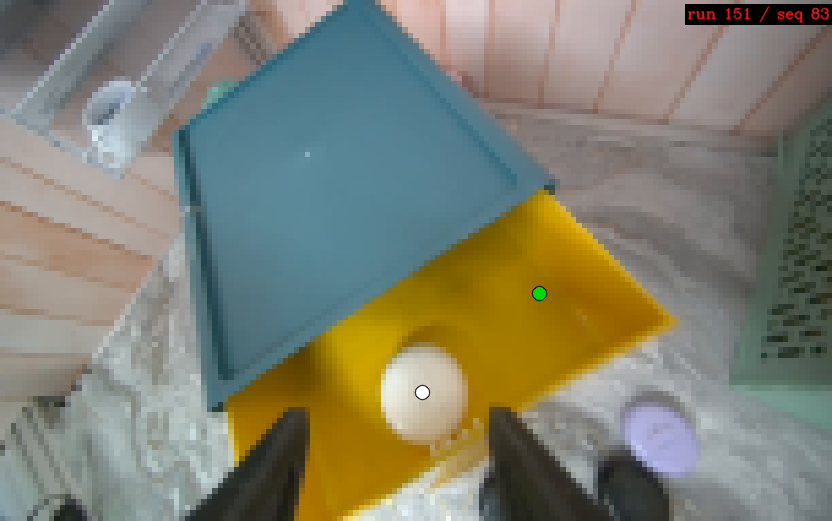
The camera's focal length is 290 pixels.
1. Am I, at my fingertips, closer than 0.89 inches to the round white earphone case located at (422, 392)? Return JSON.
{"answer": false}
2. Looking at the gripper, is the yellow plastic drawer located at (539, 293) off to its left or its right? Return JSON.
{"answer": "right"}
